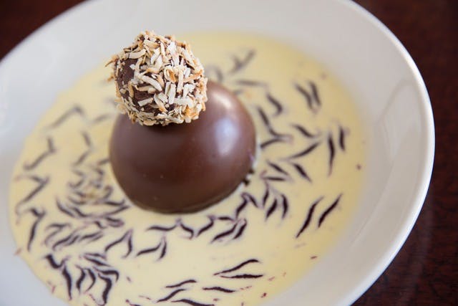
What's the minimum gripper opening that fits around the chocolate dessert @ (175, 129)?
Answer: 6.9 cm or so.
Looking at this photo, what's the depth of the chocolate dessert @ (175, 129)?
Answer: The camera is 45.0 cm from the chocolate dessert @ (175, 129).
